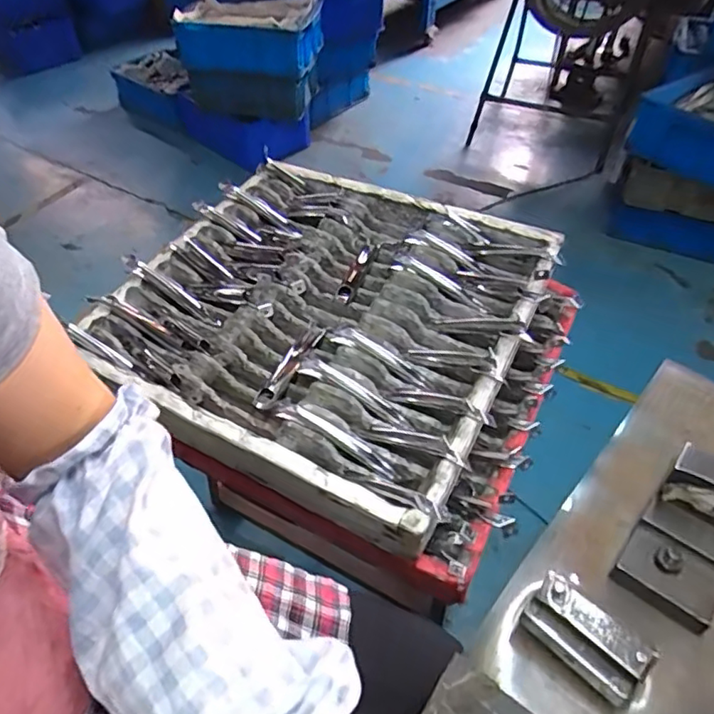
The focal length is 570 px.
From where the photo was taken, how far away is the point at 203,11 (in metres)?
1.905

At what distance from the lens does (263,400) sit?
720 mm

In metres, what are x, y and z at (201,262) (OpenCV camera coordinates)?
(-0.243, -0.149, 0.864)

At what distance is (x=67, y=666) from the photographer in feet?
1.217

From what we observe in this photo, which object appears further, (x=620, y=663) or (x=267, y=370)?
(x=267, y=370)

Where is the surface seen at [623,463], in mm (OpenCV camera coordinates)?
(224, 89, 496)

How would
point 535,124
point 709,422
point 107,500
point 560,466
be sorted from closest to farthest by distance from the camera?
1. point 107,500
2. point 709,422
3. point 560,466
4. point 535,124

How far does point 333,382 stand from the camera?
70.3 centimetres

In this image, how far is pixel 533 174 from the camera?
2.156 meters

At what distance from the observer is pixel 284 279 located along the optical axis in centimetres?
84.4

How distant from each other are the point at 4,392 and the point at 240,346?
0.461 meters

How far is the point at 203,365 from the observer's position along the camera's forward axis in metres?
0.737

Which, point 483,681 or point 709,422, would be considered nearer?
point 483,681

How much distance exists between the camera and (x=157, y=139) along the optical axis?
2300 millimetres

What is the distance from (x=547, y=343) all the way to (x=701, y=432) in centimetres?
36.4

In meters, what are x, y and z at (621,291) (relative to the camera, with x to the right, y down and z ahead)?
(0.804, -0.204, 1.766)

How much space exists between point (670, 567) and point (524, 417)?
1.276 ft

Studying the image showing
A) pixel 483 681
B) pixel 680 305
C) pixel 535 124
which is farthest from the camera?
pixel 535 124

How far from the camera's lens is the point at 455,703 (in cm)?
38.1

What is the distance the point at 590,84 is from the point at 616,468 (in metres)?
2.444

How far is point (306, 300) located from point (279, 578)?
1.431 ft

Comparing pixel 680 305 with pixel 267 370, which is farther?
pixel 680 305

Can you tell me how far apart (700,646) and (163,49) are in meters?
2.850
